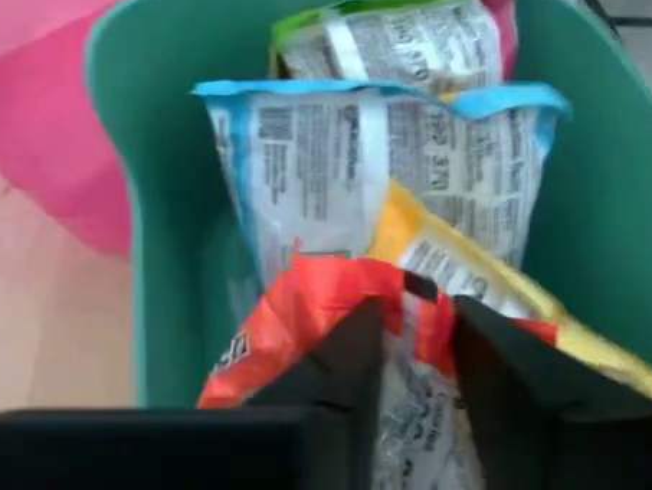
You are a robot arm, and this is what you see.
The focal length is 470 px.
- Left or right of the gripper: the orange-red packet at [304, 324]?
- left
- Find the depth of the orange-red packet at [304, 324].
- roughly 0.098 m
